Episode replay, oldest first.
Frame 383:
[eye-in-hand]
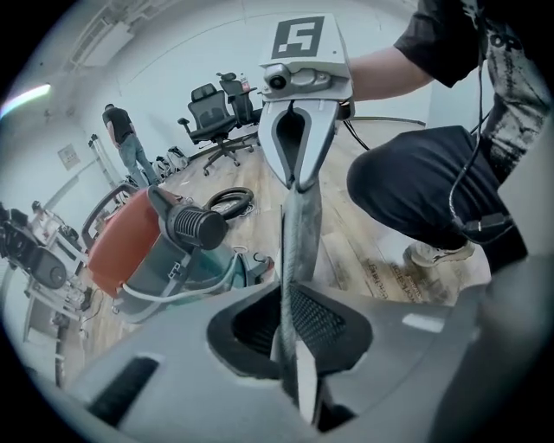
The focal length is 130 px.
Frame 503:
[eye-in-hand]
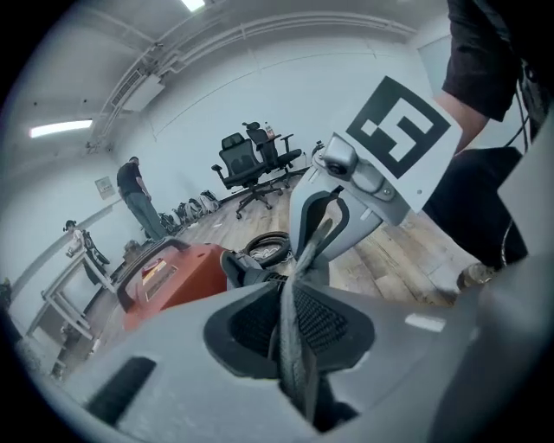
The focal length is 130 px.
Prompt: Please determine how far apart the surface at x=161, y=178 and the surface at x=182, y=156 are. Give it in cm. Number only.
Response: 88

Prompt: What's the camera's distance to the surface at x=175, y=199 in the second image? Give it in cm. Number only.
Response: 275

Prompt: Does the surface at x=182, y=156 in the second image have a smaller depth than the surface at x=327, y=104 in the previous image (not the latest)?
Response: No

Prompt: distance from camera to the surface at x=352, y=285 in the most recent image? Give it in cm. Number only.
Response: 45

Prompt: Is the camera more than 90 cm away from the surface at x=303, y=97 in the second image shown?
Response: Yes

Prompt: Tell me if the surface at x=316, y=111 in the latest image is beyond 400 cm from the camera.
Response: No

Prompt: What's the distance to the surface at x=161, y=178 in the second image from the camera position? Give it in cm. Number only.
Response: 250

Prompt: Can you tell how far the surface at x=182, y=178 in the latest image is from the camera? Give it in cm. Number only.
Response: 254

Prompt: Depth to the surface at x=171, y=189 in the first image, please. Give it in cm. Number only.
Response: 146

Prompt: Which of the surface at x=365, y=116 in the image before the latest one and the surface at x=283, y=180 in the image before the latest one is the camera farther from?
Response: surface at x=365, y=116 in the image before the latest one

